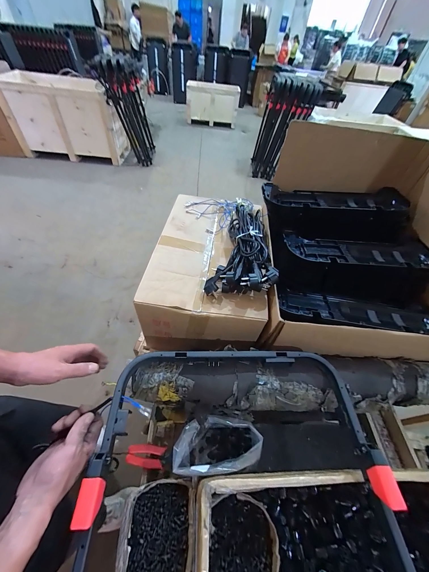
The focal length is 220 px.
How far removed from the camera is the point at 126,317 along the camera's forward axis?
61.44 inches

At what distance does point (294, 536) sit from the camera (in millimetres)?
462

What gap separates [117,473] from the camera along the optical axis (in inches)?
41.29

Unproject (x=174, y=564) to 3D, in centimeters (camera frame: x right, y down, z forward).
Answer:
(-7.9, 55.6, 44.0)

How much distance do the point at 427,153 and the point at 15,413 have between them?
4.453 feet

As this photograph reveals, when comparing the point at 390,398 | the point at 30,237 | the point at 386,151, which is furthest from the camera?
the point at 30,237

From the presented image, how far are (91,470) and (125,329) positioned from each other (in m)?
1.256

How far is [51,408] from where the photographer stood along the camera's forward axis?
64.3 cm

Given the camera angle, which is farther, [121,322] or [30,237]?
[30,237]

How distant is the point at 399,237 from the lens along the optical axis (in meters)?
0.809

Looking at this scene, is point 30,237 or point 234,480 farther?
point 30,237

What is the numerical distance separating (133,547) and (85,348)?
396 mm

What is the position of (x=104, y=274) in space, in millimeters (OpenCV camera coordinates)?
(-914, -96, 1837)

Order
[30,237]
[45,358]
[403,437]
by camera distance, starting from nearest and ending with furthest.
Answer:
[45,358] < [403,437] < [30,237]

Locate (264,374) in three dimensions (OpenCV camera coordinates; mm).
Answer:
(117, 211, 522)

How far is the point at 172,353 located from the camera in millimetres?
501

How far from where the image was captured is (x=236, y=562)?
1.371ft

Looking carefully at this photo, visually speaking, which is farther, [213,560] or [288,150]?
[288,150]

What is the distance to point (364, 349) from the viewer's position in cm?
58.1

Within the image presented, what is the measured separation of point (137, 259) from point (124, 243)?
0.837 ft

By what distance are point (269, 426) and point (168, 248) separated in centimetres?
63.5

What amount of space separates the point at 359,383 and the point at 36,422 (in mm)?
815

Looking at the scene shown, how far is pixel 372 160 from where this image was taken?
0.810 metres
